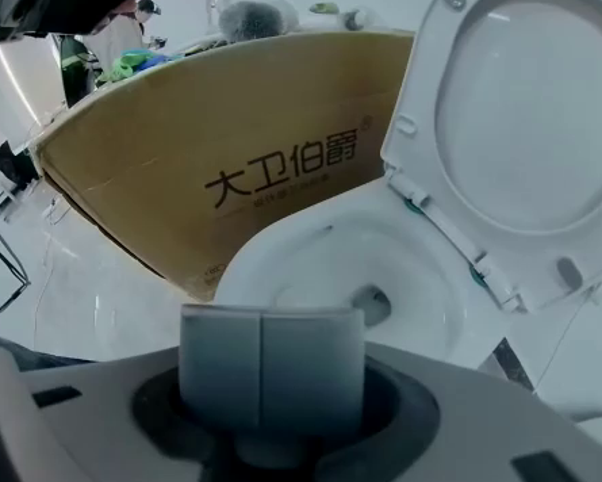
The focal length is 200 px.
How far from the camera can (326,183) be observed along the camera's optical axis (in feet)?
1.599

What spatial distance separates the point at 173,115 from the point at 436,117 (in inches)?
14.57

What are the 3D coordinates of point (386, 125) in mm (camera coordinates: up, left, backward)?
(271, -204, -427)

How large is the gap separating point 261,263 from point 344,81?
1.147ft

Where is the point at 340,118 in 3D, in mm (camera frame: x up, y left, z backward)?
(242, -80, -366)

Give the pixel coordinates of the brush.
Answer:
(255,19)

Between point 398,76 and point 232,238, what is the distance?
517mm

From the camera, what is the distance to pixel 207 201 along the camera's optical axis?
36.9 cm

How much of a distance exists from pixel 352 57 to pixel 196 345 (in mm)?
426

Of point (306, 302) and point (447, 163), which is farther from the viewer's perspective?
point (306, 302)

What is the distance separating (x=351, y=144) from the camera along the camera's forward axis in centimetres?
42.8

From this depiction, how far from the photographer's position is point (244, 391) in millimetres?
69

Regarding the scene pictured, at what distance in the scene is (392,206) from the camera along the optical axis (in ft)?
1.194

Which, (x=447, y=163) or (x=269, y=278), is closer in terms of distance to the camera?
(x=447, y=163)

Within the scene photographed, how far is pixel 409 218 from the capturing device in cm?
34.7

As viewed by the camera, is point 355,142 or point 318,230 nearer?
point 318,230

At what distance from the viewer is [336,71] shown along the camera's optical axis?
0.283 metres

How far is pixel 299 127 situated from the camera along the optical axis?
347mm
